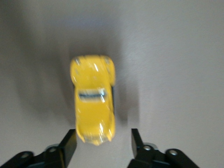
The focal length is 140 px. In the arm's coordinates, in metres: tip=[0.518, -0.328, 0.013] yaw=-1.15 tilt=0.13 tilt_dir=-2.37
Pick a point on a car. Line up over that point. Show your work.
Car: pixel (94, 111)
Spot straight below the gripper: (103, 133)
Error right in the image ≈ -0.009 m
Error up in the image ≈ 0.039 m
Image right, in the arm's axes = (cos(yaw), sin(yaw)) = (cos(-1.15), sin(-1.15)) = (0.408, -0.913)
Image up, in the arm's axes = (-sin(yaw), cos(yaw)) = (0.913, 0.408)
Move = error right × image right + error up × image up = -0.009 × (0.408, -0.913) + 0.039 × (0.913, 0.408) = (0.032, 0.024) m
Goal = tip + move = (0.518, -0.328) + (0.032, 0.024) = (0.550, -0.304) m
Length of the move = √(0.032² + 0.024²) = 0.040 m
Lined up before moving (within 0.02 m)? 0.040 ≥ 0.02, so no
